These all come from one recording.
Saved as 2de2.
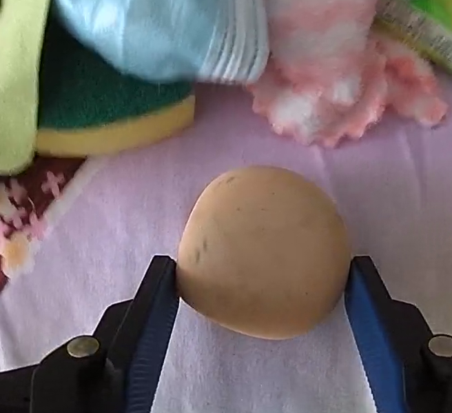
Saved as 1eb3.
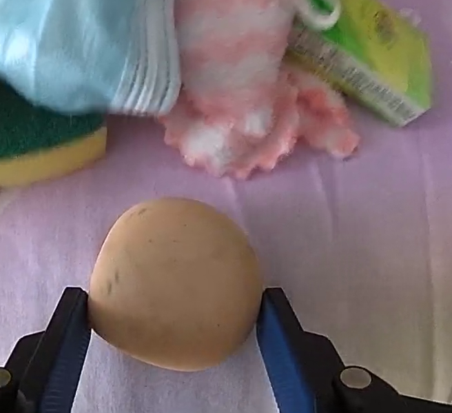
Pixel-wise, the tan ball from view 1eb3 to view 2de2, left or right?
Right.
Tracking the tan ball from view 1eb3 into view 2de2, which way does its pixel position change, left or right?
Right.
